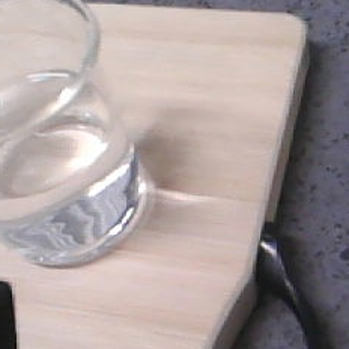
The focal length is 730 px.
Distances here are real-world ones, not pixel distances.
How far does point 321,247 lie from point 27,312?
0.082 m

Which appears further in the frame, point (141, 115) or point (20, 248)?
point (141, 115)

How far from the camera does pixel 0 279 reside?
0.661ft

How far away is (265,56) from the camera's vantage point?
0.768 ft

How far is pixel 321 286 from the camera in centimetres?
20.2

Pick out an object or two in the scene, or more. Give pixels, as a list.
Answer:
- beaker [27,134]

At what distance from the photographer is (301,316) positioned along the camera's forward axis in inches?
7.44

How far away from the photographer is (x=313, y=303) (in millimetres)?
200

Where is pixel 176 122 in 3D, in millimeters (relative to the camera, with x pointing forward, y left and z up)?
(224, -1, 16)

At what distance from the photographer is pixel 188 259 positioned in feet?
0.637

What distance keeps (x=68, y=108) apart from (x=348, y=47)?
130mm

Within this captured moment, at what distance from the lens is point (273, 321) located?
0.198 m

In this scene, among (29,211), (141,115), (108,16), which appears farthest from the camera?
(108,16)

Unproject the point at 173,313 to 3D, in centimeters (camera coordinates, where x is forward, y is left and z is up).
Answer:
(18.5, 0.0, -3.4)

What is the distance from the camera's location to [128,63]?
243 mm

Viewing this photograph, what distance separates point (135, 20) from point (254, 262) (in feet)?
0.346

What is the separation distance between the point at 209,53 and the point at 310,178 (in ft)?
0.173

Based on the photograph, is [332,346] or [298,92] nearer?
[332,346]
